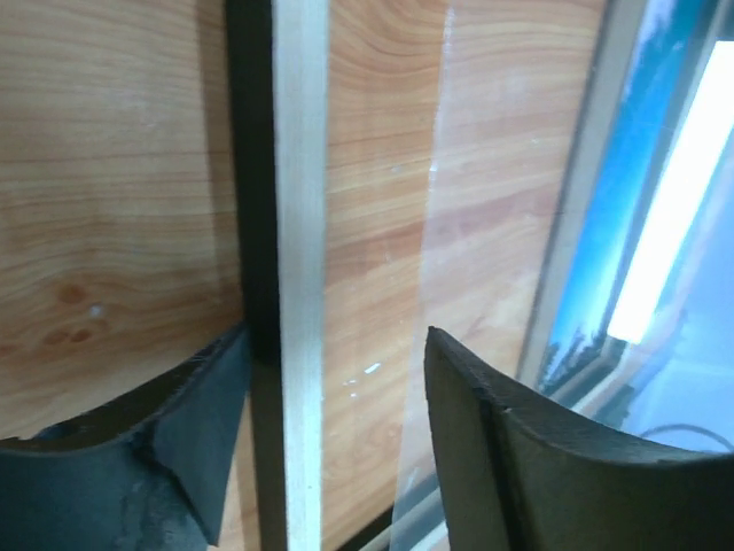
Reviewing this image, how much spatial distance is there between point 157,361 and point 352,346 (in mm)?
79

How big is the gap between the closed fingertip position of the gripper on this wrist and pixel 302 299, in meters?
0.015

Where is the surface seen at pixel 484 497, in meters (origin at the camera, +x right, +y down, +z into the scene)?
(0.022, 0.041, 0.093)

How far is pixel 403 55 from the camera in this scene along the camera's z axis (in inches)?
6.16

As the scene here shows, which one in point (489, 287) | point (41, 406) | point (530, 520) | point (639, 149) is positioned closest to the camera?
point (530, 520)

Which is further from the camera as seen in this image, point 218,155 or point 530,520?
point 218,155

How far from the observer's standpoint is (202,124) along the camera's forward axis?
0.118 meters

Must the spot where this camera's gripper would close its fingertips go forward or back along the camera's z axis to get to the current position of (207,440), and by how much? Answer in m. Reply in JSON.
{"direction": "back", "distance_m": 0.047}

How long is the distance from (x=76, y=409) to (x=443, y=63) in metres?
0.154

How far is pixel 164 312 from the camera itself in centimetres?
13.0

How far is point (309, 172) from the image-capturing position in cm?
13.7

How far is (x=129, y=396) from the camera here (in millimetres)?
89

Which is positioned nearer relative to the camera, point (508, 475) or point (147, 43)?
point (508, 475)

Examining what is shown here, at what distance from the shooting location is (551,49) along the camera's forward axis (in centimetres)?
21.5

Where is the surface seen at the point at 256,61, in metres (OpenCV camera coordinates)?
(-0.027, -0.051, 0.117)

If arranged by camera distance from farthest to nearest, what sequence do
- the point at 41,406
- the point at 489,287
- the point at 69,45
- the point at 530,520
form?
the point at 489,287 → the point at 41,406 → the point at 69,45 → the point at 530,520

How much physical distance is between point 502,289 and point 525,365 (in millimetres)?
88

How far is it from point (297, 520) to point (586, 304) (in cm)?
26.4

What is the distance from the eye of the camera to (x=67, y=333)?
0.113 metres

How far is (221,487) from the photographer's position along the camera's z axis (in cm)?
11.7

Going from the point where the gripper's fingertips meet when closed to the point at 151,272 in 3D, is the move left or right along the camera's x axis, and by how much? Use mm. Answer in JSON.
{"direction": "left", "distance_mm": 45}

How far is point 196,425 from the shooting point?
0.094 metres

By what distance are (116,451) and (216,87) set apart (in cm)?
8.8

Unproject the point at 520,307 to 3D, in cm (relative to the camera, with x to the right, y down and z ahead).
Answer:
(8.8, 1.8, 29.1)

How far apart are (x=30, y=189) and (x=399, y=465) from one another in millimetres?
216

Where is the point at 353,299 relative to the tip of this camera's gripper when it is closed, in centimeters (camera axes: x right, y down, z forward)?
(0.5, -1.0, 3.4)

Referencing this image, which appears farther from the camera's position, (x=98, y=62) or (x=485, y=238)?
(x=485, y=238)
